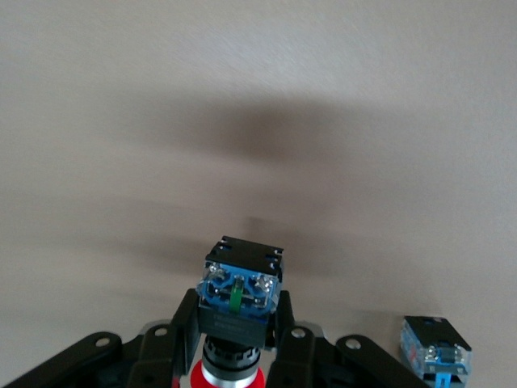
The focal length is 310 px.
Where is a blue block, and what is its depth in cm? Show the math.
Pixel: (436, 348)
Edge pixels: (401, 351), (471, 354)
Size in pixels = √((471 − 401)² + (354 − 351)²) = 70 px
Actual size ≈ 4.4 cm
Depth = focal length × actual size / size in pixels = 310 × 4.4 / 70 = 19.5 cm
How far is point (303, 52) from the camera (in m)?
0.176
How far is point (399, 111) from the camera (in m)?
0.182
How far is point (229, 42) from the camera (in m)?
0.177
